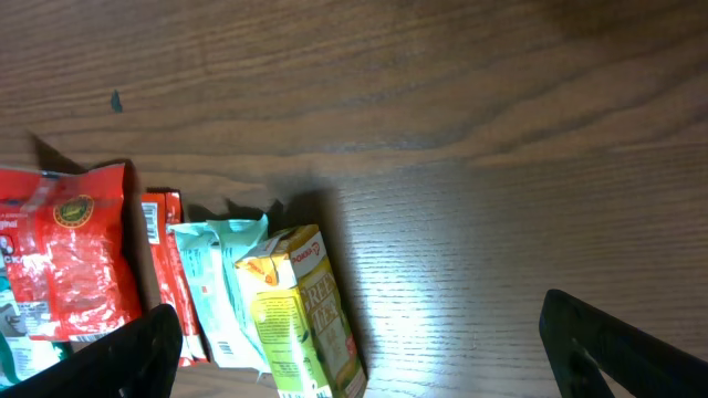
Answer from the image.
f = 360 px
### Does moving the red snack packet at 160,205 leftward, as the camera sees it, eat into the gap between it and the package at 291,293?
no

### Sweeping across the image from its left edge, which of the package or the red snack packet at 160,205 would the gripper draw level with first?
the red snack packet

